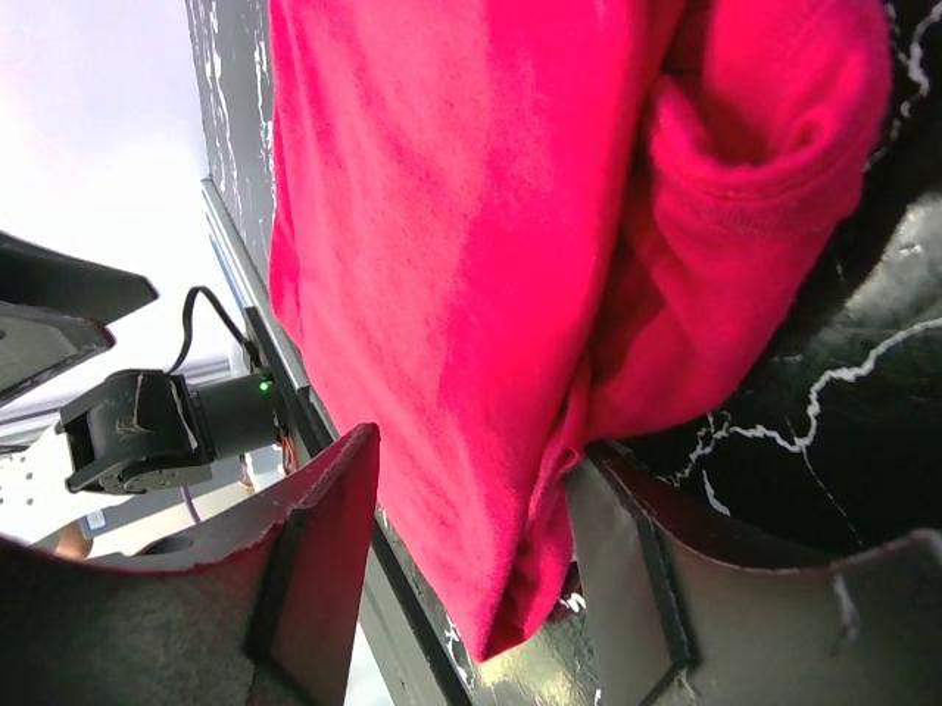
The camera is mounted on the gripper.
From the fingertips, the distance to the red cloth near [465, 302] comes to 4 cm.
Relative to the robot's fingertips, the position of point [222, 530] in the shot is lower.
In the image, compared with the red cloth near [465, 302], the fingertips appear lower.
